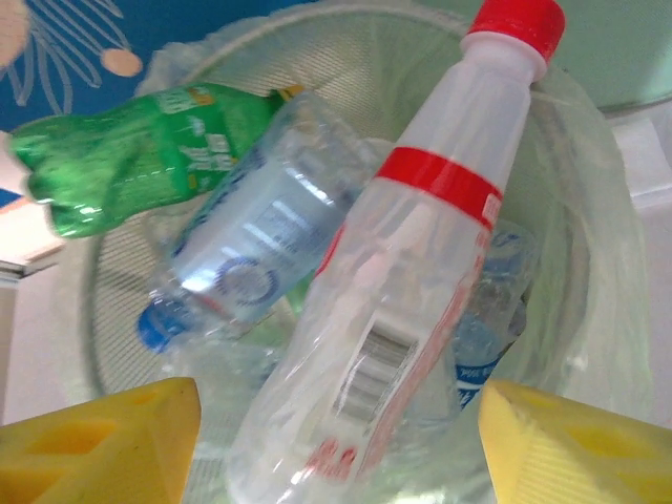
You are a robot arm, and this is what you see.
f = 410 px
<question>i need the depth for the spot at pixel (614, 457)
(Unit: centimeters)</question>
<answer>6.4</answer>
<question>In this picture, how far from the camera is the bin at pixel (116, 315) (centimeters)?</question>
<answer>24.4</answer>
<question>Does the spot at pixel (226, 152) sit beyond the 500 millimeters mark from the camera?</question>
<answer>No.</answer>
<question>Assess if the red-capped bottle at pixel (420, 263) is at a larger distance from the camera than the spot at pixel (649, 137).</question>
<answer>No.</answer>
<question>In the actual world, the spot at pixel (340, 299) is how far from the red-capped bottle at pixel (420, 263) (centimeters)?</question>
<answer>2.8</answer>
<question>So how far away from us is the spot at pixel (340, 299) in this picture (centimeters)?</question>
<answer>13.6</answer>
